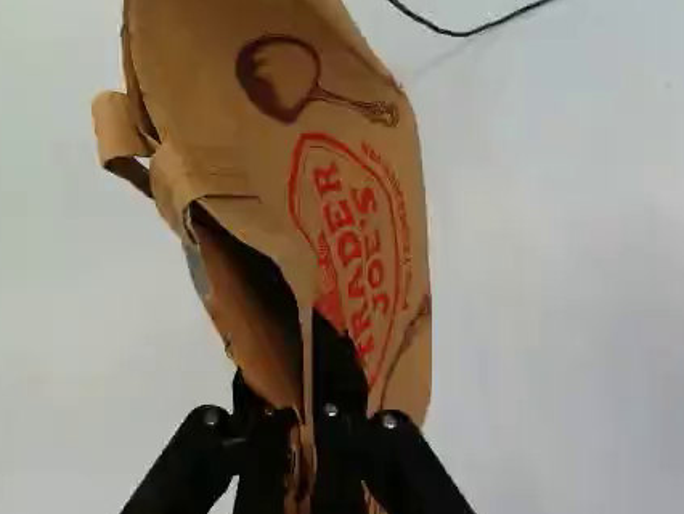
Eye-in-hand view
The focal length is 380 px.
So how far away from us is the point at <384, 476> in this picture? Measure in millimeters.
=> 123 millimeters
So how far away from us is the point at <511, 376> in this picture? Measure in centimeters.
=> 79.1 centimeters
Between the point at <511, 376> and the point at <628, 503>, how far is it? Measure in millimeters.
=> 287 millimeters
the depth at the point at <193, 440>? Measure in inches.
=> 4.4 inches
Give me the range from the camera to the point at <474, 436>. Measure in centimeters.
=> 77.3 centimeters
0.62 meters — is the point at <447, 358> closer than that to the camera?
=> no
